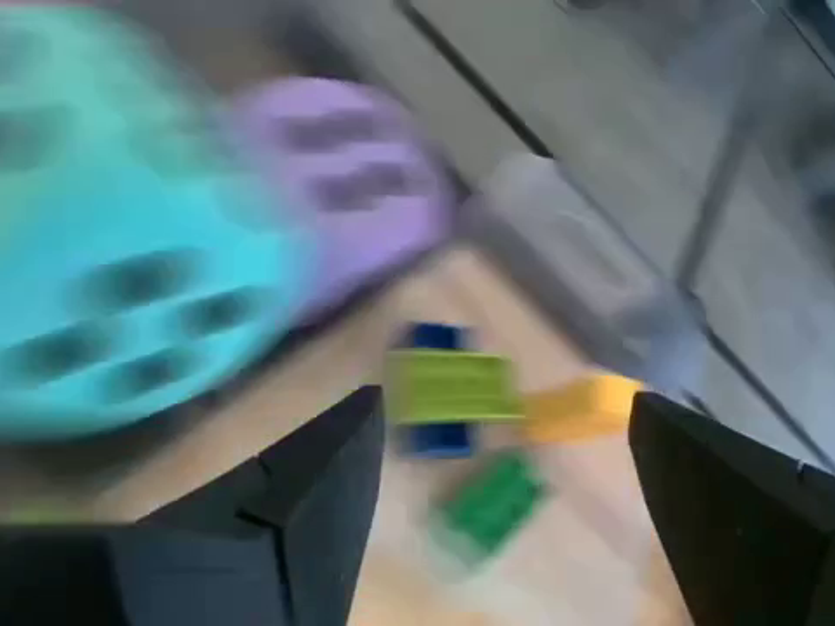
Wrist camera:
Lateral offset direction of the yellow brick relative to the TCP: left or right?
a. right
b. left

a

How much further along its pointing direction must the tool tip go to reach the level of the yellow brick?
a. 153 millimeters
b. 101 millimeters

a

